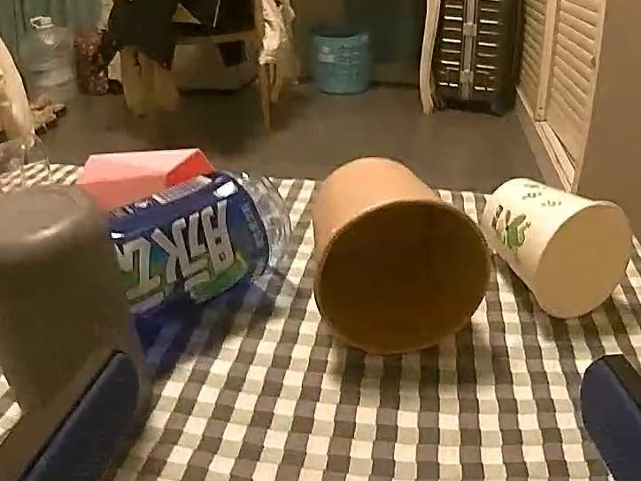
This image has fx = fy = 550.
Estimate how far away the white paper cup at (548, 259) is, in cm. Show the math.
True span ≈ 6.3 cm
Endpoints: (537, 302), (568, 193)
Apparent span = sqrt((568 - 537)^2 + (302 - 193)^2) = 113 px
Distance = focal length * true span / apparent span = 550 * 6.3 / 113 = 30.7 cm
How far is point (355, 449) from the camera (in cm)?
21.7
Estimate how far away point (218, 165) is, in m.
1.81
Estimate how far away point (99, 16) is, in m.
2.91
